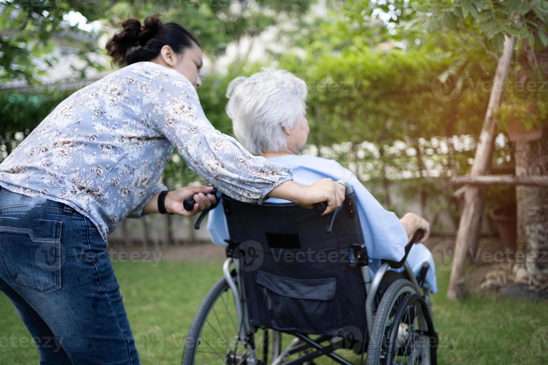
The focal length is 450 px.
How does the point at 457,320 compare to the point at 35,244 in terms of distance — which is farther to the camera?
the point at 457,320

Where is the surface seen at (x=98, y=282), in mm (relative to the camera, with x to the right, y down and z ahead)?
(-471, 269, 1203)

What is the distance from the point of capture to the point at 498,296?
3.03 meters

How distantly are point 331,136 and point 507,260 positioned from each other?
200 cm

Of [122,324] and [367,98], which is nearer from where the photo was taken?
[122,324]

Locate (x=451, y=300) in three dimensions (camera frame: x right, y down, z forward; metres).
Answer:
(1.22, 0.81, 3.07)

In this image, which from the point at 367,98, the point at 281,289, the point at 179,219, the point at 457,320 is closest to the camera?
the point at 281,289

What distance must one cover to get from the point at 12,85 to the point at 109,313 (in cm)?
406

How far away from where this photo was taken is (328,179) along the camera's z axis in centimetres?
134

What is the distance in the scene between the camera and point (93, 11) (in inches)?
141

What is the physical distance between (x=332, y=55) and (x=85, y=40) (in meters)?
2.49

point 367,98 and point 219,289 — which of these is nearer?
point 219,289

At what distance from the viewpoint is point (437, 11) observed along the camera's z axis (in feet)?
7.30

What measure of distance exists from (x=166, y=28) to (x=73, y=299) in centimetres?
96

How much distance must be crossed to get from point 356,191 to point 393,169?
3237mm

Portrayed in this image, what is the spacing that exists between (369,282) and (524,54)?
2.16 m

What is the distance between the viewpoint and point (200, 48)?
1672mm

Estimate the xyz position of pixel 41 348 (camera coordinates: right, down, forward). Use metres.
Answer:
(-0.73, 0.53, 1.42)

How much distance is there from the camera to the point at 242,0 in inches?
451

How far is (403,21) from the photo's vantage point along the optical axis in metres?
2.96

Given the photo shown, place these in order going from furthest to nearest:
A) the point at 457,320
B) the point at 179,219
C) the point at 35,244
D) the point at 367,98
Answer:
1. the point at 179,219
2. the point at 367,98
3. the point at 457,320
4. the point at 35,244

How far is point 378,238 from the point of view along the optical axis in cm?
158

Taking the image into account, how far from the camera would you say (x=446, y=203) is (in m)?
4.46
